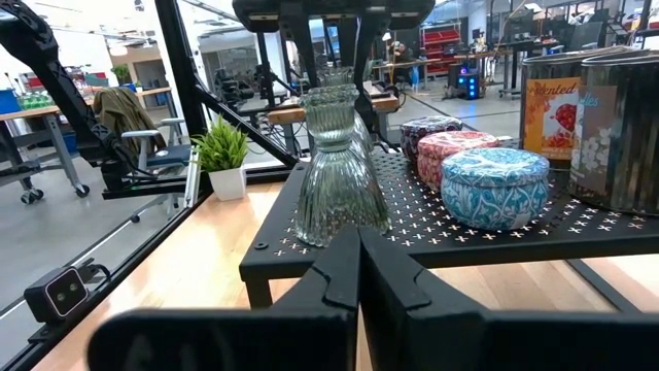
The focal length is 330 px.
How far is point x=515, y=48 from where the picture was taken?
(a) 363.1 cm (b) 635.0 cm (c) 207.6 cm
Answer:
a
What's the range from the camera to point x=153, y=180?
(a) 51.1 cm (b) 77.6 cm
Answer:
b
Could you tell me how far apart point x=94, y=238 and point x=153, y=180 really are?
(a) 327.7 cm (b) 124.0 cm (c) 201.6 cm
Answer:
c
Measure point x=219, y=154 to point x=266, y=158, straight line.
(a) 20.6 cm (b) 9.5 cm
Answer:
a
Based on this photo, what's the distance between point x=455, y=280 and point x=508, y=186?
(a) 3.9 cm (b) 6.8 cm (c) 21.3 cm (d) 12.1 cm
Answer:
c
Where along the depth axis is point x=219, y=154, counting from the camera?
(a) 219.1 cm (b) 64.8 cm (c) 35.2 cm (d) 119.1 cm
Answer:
b
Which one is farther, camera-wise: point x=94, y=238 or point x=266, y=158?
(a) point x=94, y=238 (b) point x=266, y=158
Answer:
a
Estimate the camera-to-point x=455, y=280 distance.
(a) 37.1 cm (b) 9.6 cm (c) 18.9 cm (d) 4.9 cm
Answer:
a
